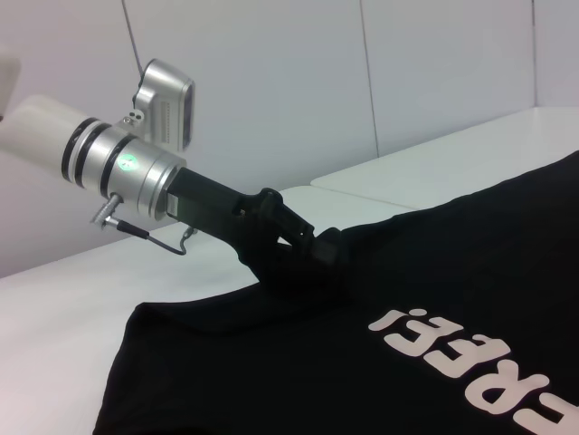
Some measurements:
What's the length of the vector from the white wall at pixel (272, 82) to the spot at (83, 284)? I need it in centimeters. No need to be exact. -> 45 cm
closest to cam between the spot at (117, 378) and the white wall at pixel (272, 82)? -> The spot at (117, 378)
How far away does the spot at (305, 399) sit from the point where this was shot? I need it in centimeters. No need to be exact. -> 35 cm
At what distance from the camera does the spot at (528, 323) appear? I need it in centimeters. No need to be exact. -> 39 cm
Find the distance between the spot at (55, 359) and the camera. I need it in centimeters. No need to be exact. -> 47 cm
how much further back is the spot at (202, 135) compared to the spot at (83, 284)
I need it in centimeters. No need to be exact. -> 23 cm
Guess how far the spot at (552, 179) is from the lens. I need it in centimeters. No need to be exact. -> 69 cm
